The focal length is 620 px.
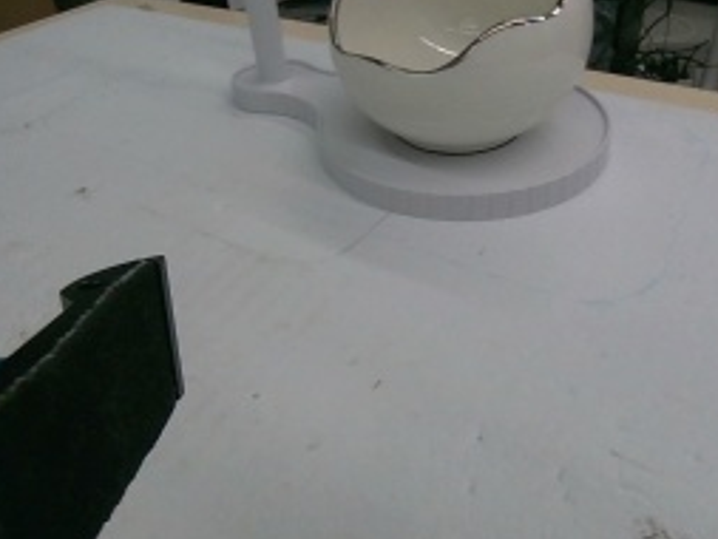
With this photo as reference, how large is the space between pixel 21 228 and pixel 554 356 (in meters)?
0.275

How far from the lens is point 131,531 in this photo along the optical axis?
19.4 cm

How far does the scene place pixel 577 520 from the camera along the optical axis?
7.14 inches

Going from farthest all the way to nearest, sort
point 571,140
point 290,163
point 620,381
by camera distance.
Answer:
1. point 290,163
2. point 571,140
3. point 620,381

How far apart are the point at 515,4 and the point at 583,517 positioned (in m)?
0.260

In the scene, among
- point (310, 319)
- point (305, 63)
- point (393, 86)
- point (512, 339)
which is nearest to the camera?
point (512, 339)

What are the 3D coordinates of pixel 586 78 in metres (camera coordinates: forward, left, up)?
(0.449, -0.171, 0.144)

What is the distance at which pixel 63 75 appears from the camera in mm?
498

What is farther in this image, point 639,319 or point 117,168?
point 117,168

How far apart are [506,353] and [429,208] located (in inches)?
3.73

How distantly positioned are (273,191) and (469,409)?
175 mm

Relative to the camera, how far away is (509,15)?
0.331m

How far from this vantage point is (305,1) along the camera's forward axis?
2829 mm

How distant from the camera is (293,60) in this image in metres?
0.445

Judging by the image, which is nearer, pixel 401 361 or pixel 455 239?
pixel 401 361

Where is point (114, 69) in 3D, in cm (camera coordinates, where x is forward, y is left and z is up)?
(50.1, 19.3, 16.0)

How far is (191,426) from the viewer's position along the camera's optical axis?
8.75 inches

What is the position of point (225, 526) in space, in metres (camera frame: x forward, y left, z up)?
(0.193, 0.040, -0.078)

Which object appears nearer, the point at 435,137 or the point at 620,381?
the point at 620,381

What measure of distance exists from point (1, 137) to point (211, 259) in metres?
0.223

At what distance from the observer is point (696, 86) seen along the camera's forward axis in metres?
1.808

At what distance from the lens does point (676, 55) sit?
1841 millimetres

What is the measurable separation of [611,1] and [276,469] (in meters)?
1.674
